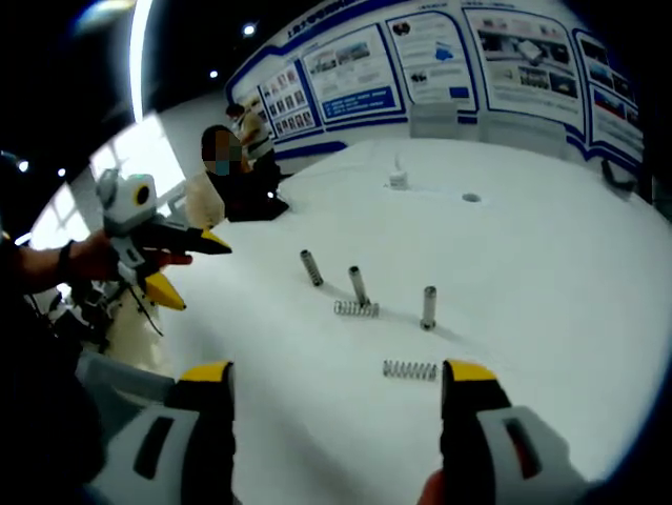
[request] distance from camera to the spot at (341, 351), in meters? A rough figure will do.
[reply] 0.22 meters
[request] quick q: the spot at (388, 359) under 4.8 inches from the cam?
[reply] no
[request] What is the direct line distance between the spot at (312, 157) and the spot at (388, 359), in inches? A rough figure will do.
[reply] 130 inches
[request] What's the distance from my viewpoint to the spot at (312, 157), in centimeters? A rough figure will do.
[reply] 310 centimeters
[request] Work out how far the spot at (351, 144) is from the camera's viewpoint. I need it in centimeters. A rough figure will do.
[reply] 253 centimeters
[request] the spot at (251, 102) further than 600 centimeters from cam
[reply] no
